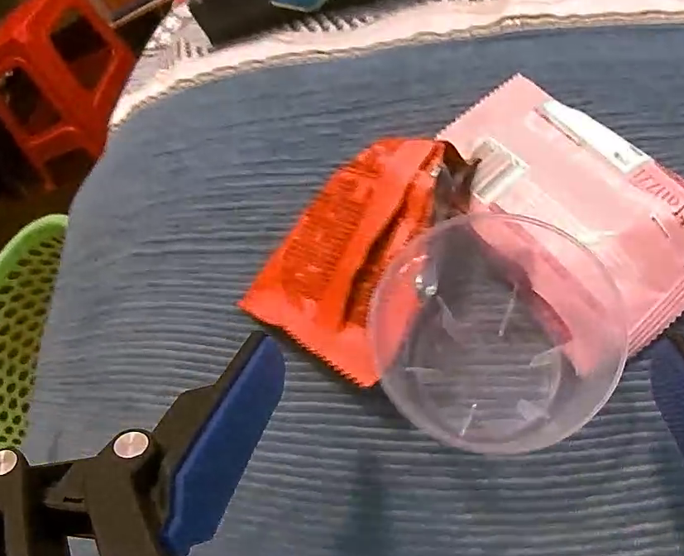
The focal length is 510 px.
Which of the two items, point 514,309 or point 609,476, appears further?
point 514,309

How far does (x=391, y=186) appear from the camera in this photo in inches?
6.80

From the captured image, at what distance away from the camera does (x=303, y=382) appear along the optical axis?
18.4 centimetres

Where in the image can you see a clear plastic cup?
[501,335]

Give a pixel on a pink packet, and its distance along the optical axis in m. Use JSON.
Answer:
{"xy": [585, 203], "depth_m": 0.158}

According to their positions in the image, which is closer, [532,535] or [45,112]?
[532,535]

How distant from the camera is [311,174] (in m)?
0.24

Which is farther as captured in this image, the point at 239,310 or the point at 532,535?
the point at 239,310

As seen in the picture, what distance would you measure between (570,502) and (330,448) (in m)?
0.08

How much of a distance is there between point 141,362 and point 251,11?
0.823 ft

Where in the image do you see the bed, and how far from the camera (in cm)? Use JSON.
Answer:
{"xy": [504, 535], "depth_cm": 13.6}

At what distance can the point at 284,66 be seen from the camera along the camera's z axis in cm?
29.2

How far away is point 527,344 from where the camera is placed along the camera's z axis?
0.16 m

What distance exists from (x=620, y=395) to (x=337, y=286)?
0.10m

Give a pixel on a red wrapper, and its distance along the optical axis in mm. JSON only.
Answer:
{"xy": [340, 254], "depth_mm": 176}

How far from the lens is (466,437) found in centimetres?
15.3

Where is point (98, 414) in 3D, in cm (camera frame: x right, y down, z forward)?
(-11.8, 6.7, 21.7)

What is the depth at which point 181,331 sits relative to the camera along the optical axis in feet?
0.70

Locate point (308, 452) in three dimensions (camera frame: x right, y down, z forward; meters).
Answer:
(-0.014, 0.060, 0.169)

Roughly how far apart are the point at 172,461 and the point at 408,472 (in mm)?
96

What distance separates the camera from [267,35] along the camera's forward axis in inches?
13.10
